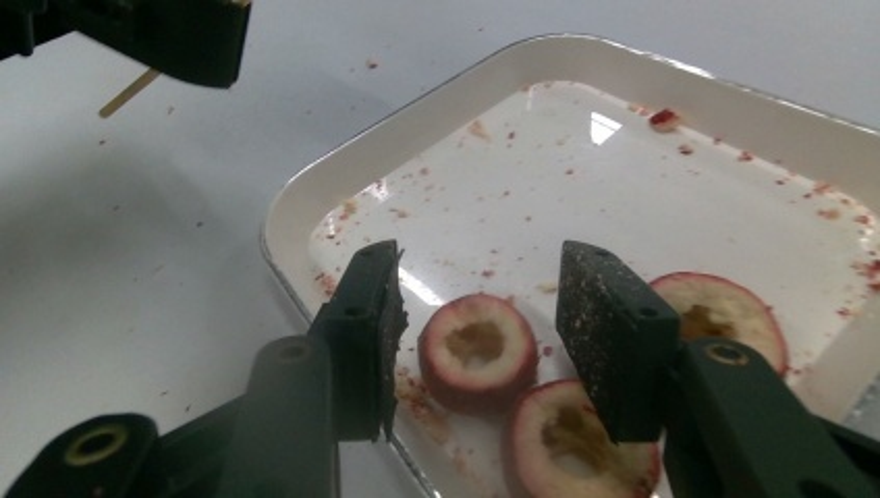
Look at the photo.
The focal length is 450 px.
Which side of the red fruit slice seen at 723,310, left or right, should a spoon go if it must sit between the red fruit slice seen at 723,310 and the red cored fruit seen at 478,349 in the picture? Left
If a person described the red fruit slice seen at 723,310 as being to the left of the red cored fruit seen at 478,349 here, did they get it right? No
